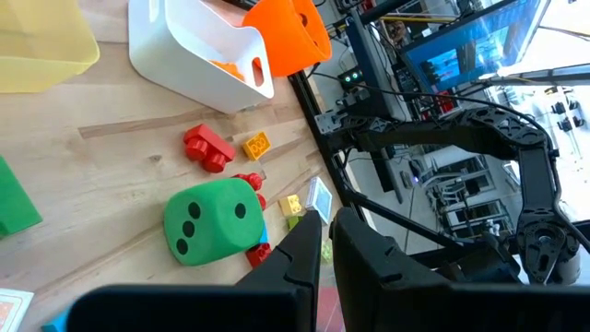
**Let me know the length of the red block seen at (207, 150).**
2.5 inches

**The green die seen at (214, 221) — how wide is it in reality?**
4.1 inches

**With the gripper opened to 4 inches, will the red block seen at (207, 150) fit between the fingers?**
Yes

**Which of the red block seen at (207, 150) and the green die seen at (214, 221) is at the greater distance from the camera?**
The red block

